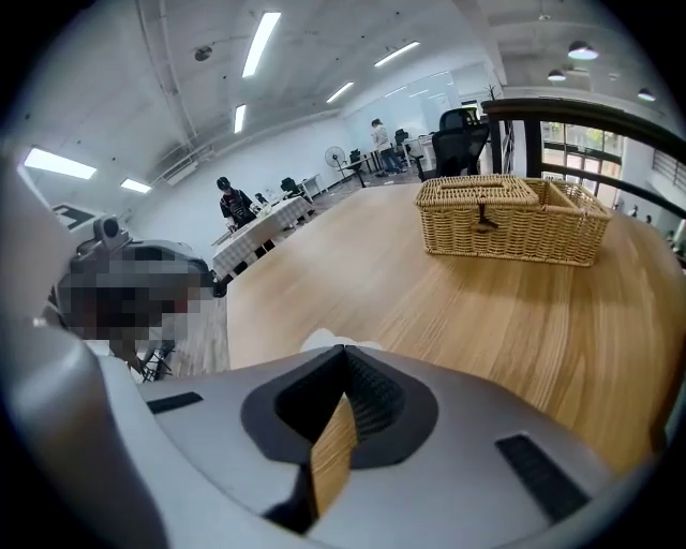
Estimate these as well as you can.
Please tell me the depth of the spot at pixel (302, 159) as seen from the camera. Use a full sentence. The spot at pixel (302, 159) sits 204.7 in from the camera.
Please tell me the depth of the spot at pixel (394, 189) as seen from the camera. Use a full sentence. The spot at pixel (394, 189) sits 25.2 in from the camera.
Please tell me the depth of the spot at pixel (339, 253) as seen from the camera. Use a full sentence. The spot at pixel (339, 253) sits 16.1 in from the camera.
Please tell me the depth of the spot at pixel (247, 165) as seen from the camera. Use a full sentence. The spot at pixel (247, 165) sits 165.5 in from the camera.
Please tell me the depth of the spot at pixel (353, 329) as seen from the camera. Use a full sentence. The spot at pixel (353, 329) sits 9.0 in from the camera.
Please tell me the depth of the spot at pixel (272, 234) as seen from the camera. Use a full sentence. The spot at pixel (272, 234) sits 70.7 in from the camera.
